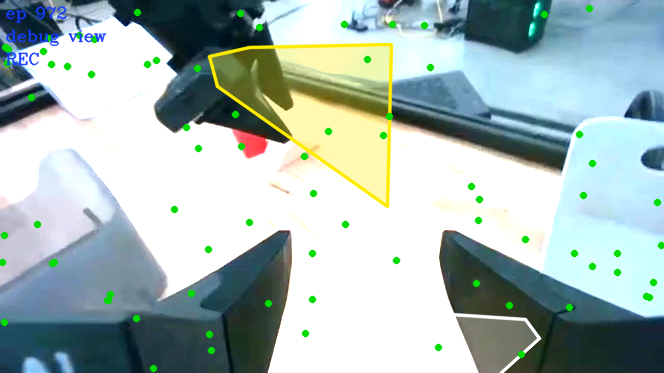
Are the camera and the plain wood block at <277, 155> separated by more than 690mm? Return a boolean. false
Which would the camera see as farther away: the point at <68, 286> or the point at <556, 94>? I think the point at <556, 94>.
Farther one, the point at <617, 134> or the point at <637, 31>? Probably the point at <637, 31>.
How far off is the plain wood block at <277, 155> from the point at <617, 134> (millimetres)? Looks like 285mm.
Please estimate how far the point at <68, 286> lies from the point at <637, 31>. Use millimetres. It comes to 3186mm.
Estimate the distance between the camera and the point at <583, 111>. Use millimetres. Looks like 1714mm.
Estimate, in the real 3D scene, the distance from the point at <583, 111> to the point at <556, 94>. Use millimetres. It's about 194mm.
